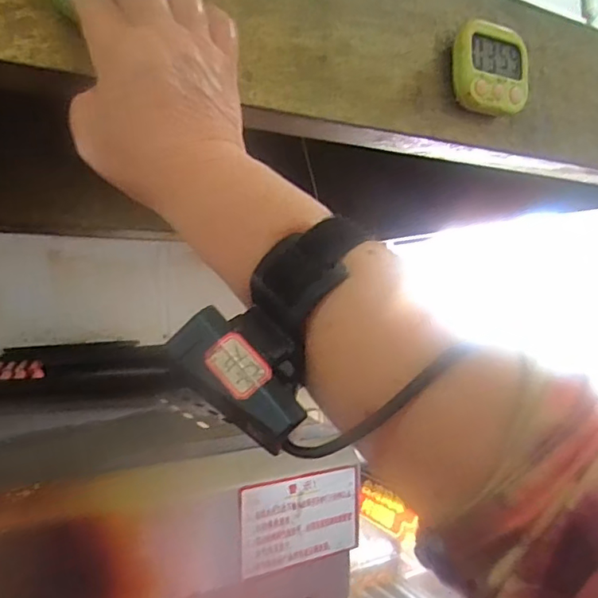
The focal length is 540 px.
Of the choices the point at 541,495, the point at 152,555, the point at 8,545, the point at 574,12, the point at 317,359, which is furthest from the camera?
the point at 574,12

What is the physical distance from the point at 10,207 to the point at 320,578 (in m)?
1.019

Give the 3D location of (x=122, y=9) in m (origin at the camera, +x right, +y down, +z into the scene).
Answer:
(-0.090, -0.148, 0.274)

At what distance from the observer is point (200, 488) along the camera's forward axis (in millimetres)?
466

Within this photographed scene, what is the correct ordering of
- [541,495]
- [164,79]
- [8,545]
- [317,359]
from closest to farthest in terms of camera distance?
1. [541,495]
2. [317,359]
3. [164,79]
4. [8,545]

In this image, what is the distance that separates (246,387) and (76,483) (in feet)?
0.880

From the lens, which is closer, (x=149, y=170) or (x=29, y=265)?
(x=149, y=170)

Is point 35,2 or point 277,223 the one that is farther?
point 35,2

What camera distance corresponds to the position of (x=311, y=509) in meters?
0.512

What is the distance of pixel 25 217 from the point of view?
1178 mm

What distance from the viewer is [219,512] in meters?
0.475

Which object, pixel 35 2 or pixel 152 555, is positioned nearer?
pixel 35 2

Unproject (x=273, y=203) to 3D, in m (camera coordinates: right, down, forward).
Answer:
(-0.012, -0.044, 0.249)

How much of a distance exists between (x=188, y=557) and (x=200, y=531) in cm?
2.4

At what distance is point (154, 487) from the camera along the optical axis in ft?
1.473

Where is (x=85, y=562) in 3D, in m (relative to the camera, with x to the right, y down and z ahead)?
(-0.167, 0.206, 0.420)

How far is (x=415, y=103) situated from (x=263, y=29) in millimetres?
142

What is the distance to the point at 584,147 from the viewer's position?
56.3 cm

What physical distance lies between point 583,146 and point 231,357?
0.497m

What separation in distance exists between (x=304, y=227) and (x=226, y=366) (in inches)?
2.82

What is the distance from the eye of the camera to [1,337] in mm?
1199

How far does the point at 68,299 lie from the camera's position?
1.246 m

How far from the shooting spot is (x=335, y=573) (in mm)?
547
